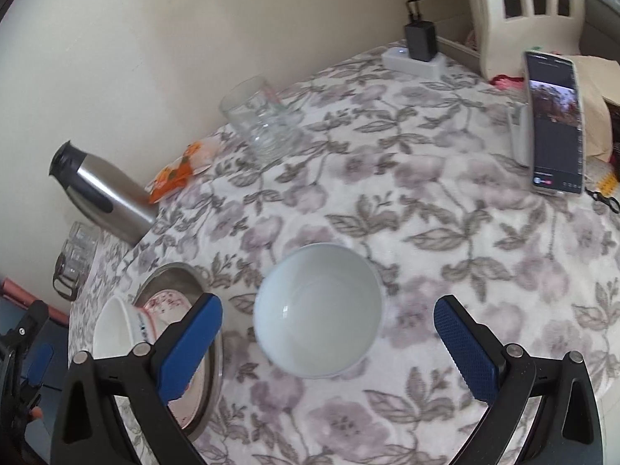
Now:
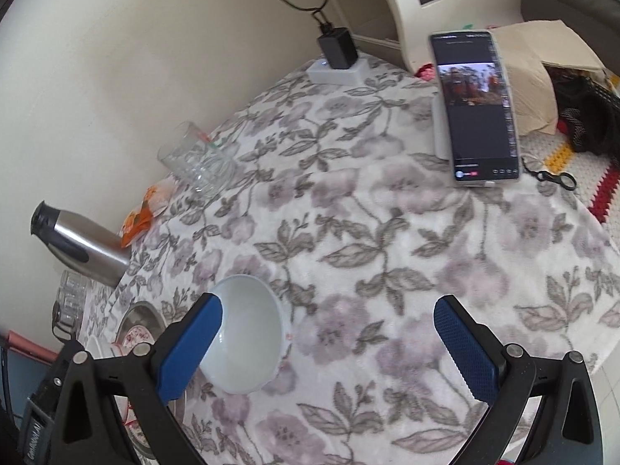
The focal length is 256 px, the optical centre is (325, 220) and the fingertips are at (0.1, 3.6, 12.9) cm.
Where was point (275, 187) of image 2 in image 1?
[353, 160]
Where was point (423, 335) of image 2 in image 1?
[500, 323]
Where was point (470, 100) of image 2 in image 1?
[553, 117]
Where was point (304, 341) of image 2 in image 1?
[382, 322]
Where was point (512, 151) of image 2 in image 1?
[579, 169]
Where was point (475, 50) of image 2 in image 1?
[560, 75]
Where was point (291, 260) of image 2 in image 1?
[372, 237]
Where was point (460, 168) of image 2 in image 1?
[538, 175]
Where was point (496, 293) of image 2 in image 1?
[560, 290]
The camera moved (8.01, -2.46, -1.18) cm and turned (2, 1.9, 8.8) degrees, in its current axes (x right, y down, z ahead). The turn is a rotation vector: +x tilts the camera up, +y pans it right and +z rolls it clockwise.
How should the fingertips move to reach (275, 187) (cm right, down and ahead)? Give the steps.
Same point in image 1: (353, 160)
Lens distortion: small
Corrected for the turn = (353, 160) rotated by (-2, -1.9, -8.8) degrees = (336, 167)
Disparity in x = 336 − 275 = 61 px
Pixels from centre = 336 − 325 = 11 px
Depth = (focal length × move right − pixels from centre × move ahead) / disparity = (256 × 8.01 − 11 × (-1.18)) / 61 = (2050.56 − (-12.98)) / 61 = 2063.54 / 61 = 33.8 cm
Right of the camera ≈ -6.8 cm
Down from the camera ≈ -4.5 cm
Offset = (right, down, depth) − fingertips = (-6.8, -4.5, 33.8) − (0.1, 3.6, 12.9) = (-6.9, -8.1, 20.9) cm
Would closing now pinch that exact spot? no
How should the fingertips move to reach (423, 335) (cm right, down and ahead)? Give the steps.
Same point in image 1: (500, 323)
Lens distortion: too large to triangulate
Depth ≈ 19.0 cm
Right of the camera ≈ 8.2 cm
Down from the camera ≈ 9.7 cm
Offset = (right, down, depth) − fingertips = (8.2, 9.7, 19.0) − (0.1, 3.6, 12.9) = (8.1, 6.1, 6.1) cm
Would closing now pinch that exact spot? no
